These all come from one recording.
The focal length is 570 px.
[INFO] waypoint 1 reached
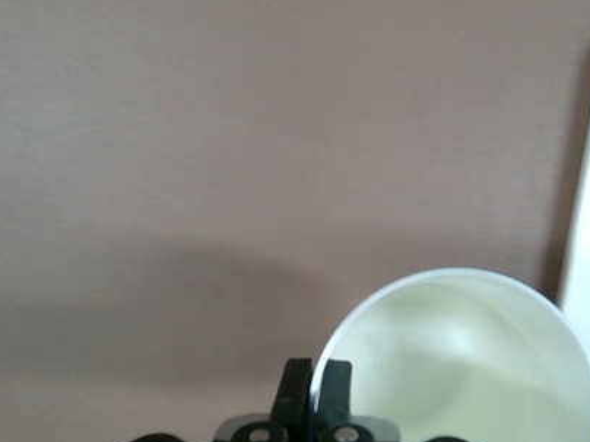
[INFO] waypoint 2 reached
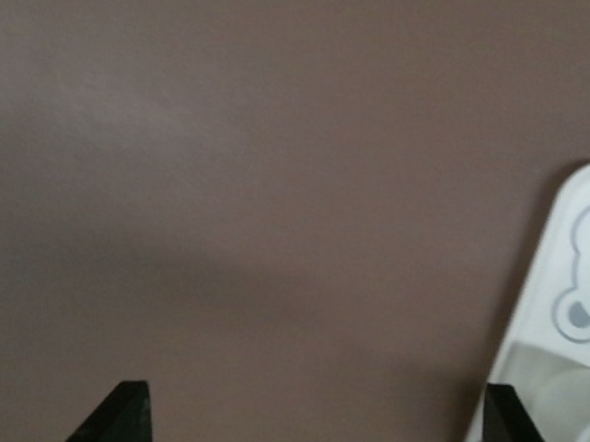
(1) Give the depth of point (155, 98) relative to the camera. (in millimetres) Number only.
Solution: 334
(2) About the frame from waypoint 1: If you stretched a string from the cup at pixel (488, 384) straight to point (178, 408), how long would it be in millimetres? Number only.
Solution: 164
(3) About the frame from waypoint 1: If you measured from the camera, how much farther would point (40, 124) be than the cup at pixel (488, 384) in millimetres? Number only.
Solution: 87
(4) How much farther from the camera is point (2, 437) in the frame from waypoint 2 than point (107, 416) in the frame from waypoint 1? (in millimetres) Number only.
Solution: 55
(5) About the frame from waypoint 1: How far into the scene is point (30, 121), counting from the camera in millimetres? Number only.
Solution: 285
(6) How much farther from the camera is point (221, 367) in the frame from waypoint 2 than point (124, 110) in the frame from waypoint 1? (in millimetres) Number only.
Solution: 45
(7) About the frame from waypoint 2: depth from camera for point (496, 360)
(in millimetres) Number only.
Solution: 309
